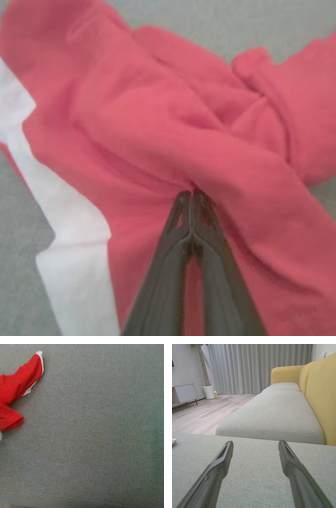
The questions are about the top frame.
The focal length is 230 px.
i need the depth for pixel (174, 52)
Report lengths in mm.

About 162 mm from the camera.

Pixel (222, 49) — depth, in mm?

169 mm or so.

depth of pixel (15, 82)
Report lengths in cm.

I'd say 16.5 cm.

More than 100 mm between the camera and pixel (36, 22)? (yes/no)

Yes.

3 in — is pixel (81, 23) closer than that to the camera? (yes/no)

No.

